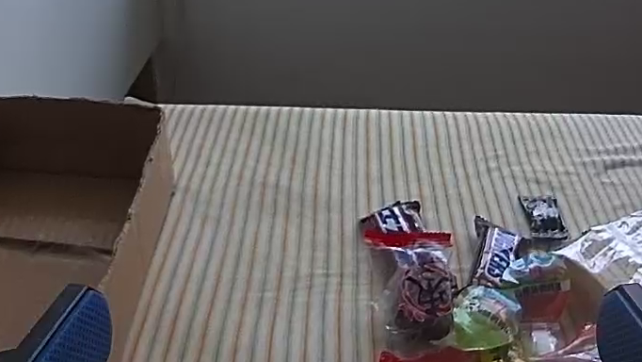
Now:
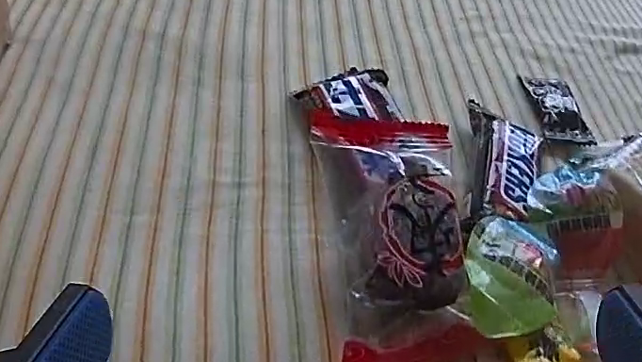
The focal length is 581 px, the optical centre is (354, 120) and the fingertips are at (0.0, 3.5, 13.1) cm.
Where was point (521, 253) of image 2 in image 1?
[491, 305]
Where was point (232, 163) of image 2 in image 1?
[323, 263]
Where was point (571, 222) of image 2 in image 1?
[531, 288]
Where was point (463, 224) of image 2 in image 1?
[456, 290]
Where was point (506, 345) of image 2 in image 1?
[479, 357]
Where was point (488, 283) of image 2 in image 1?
[467, 322]
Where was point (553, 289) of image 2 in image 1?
[514, 327]
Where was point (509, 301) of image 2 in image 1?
[479, 332]
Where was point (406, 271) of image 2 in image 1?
[415, 313]
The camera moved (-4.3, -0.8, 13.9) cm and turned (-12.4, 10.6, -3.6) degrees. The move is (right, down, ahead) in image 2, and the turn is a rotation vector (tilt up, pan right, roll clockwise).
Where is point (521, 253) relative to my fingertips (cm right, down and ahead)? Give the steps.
In image 1: (491, 305)
Lens distortion: significant, but it mostly cancels in the depth
Without the rotation = (491, 305) rotated by (12.4, -10.6, 3.6) degrees = (370, 175)
Shift in x = 370 - 521 = -151 px
Pixels from centre = 370 - 354 = 16 px
Depth = (focal length * move right - pixels from centre * move ahead) / shift = (581 * (-4.3) - 16 * 13.9) / (-151) = (-2498.3 - 222.4) / (-151) = -2720.7 / (-151) = 18.0 cm
Right of the camera ≈ 5.5 cm
Down from the camera ≈ 4.3 cm
From the fingertips = (right, down, depth) - fingertips = (5.5, 4.3, 18.0) - (0.0, 3.5, 13.1) = (5.5, 0.8, 4.9) cm
Between the fingers? no
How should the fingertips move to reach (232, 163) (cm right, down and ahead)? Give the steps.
In image 1: (323, 263)
Lens distortion: too large to triangulate
Depth by eye ≈ 21.1 cm
Right of the camera = (x - centre x) * depth / focal length = (232 - 354) * 21.1 / 581 = -4.4 cm
Down from the camera = (y - centre y) * depth / focal length = (163 - 120) * 21.1 / 581 = 1.6 cm
From the fingertips = (right, down, depth) - fingertips = (-4.4, 1.6, 21.1) - (0.0, 3.5, 13.1) = (-4.4, -1.9, 8.0) cm
Between the fingers? no
